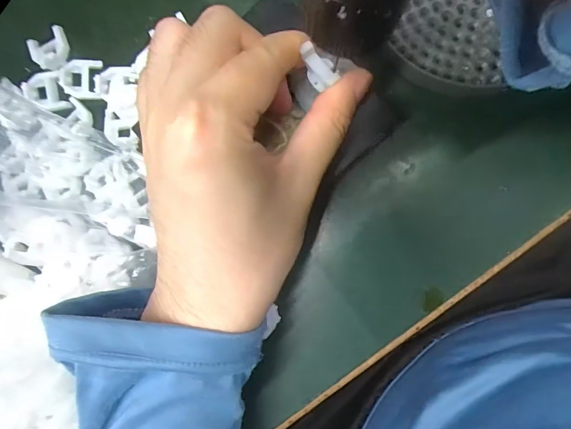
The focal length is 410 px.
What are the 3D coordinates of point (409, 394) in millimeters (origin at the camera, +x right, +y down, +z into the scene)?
(99, 144, 328)

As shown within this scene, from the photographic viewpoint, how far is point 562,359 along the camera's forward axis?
277 mm

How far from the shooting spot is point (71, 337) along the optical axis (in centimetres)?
16.6

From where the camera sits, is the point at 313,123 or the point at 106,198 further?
the point at 106,198

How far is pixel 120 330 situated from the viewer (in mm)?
164

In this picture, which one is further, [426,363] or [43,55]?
[426,363]

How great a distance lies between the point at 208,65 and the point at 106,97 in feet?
0.346

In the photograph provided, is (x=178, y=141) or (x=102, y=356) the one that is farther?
(x=102, y=356)

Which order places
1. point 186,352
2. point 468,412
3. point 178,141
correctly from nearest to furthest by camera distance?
point 178,141, point 186,352, point 468,412

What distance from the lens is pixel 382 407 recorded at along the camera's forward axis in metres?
0.353

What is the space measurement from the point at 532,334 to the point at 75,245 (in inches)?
12.79

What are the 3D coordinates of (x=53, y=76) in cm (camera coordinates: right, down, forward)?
(-13.4, -7.9, 23.6)

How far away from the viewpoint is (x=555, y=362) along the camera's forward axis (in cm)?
27.8

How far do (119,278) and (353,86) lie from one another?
144 mm

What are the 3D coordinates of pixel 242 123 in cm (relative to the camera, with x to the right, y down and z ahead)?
(-1.4, -3.1, 13.8)

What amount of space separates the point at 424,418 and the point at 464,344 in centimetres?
6.8

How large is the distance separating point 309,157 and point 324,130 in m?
0.013

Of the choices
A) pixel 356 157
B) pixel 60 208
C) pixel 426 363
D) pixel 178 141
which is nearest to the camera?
pixel 178 141

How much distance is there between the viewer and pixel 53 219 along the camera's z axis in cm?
22.8

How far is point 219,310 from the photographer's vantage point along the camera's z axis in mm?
156

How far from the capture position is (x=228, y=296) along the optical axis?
0.507 ft

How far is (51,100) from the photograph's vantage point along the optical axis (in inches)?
9.45

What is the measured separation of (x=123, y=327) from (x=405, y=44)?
0.185m
